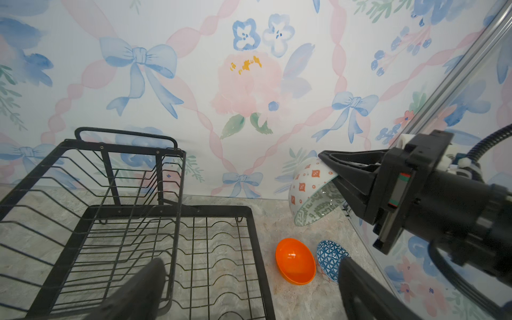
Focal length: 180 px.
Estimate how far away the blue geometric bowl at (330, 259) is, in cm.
52.3
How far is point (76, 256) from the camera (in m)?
0.384
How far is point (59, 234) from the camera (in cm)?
42.5
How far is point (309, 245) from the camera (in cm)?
58.7
